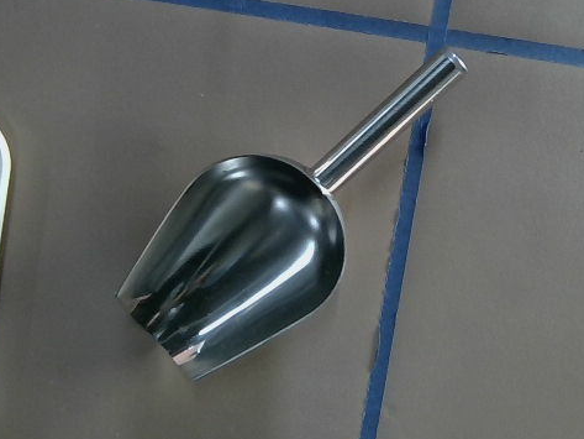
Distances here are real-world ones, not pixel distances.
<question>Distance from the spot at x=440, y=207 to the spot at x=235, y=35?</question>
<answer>16.1cm.</answer>
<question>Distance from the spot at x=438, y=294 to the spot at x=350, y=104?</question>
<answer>12.7cm.</answer>
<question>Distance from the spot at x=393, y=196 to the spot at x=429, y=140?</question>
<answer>3.9cm.</answer>
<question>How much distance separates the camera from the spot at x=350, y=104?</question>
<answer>33.8cm.</answer>
